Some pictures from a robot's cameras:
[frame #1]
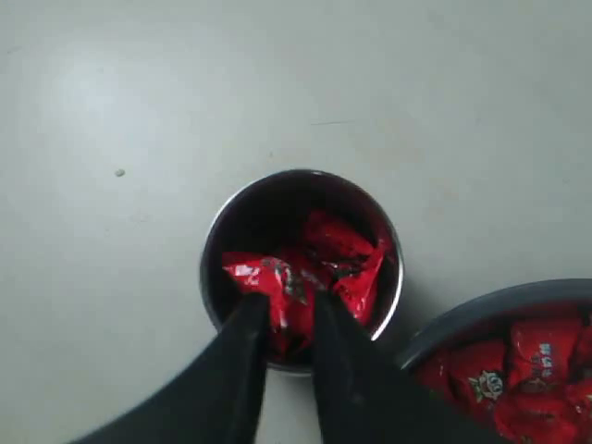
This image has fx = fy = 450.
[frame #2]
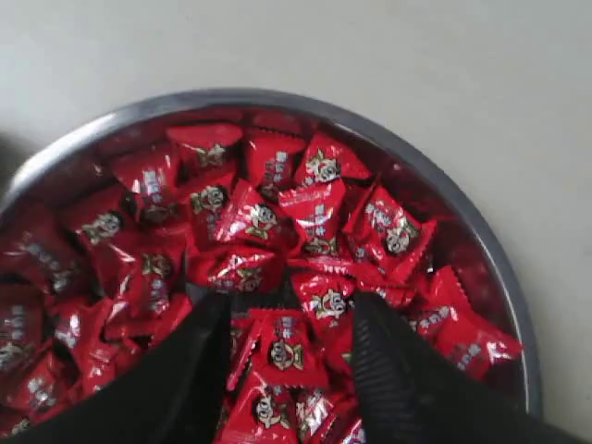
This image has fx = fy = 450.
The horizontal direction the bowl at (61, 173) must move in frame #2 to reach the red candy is right.
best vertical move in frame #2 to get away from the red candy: down
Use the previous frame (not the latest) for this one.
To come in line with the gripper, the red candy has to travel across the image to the left.
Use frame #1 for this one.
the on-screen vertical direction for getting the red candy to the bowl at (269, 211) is up
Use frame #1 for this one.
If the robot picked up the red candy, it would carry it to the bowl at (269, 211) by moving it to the left in the frame.
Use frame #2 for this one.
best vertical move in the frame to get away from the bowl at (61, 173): down
